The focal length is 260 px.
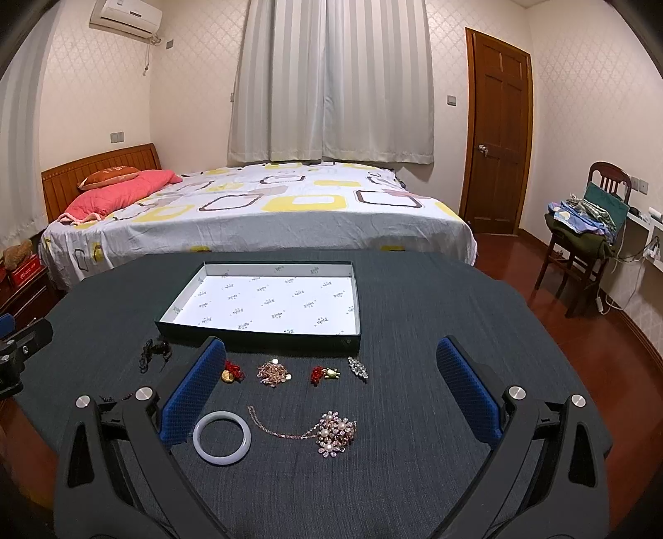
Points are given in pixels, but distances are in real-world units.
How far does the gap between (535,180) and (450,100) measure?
3.876 feet

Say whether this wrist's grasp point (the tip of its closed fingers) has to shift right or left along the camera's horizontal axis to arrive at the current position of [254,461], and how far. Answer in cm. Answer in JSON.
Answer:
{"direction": "left", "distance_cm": 8.2}

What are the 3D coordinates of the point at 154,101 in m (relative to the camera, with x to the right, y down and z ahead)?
(-1.691, -1.583, 1.600)

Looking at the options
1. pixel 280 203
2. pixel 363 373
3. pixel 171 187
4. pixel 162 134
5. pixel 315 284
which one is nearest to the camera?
pixel 363 373

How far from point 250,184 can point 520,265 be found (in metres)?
2.035

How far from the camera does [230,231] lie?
71.3cm

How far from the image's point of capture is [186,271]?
0.576 meters

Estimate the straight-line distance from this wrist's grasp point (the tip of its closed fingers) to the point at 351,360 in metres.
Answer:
0.221

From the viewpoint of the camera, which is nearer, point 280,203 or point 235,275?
point 235,275

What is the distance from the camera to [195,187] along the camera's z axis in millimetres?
1295

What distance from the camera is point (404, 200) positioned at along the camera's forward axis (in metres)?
0.849

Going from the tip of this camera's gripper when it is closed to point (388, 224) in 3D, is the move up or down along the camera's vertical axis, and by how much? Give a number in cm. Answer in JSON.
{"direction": "up", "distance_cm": 15.5}

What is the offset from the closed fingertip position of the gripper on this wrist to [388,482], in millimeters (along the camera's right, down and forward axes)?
(56, 177, 53)

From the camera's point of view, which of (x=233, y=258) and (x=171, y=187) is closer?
(x=233, y=258)

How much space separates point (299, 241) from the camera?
71.2 cm

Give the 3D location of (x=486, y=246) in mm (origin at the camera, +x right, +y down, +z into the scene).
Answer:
(1378, -190, 1976)

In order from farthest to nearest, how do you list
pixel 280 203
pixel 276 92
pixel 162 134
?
pixel 162 134
pixel 276 92
pixel 280 203

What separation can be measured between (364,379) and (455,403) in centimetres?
12.5

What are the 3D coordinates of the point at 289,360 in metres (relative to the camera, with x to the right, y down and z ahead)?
(-0.058, 0.129, 0.335)

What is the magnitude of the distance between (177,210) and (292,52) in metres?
1.602

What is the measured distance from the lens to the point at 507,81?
1.454 meters

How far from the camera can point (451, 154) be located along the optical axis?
1.902 metres

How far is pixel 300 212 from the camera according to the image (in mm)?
698

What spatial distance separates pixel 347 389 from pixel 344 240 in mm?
476

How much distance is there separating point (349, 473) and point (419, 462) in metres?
0.074

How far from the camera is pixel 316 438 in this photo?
0.232 m
